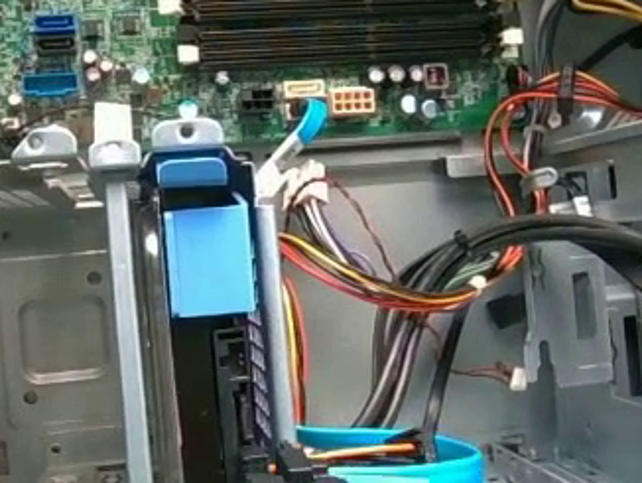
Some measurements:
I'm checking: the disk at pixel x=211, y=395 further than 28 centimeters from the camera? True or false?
false
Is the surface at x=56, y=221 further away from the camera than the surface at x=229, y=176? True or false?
true
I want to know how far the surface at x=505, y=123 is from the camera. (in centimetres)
approx. 34.6 centimeters
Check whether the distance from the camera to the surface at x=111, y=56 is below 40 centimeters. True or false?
true
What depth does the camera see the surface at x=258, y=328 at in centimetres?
approx. 19.7 centimeters
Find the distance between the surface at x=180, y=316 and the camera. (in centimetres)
approx. 18.8 centimeters
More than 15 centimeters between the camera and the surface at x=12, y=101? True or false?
true
